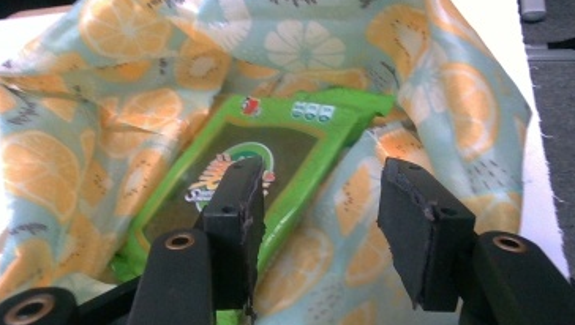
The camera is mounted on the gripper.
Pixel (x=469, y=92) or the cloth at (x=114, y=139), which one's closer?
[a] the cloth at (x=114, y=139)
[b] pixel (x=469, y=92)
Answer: b
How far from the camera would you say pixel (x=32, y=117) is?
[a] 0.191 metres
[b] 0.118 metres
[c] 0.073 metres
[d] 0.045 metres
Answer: a
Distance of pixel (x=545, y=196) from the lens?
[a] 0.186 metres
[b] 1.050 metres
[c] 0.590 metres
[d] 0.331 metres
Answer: a
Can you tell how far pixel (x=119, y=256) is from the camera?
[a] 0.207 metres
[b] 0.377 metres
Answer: a
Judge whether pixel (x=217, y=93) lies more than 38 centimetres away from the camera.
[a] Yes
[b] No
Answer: b
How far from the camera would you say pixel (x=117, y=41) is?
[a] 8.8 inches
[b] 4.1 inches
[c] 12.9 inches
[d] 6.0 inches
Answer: a
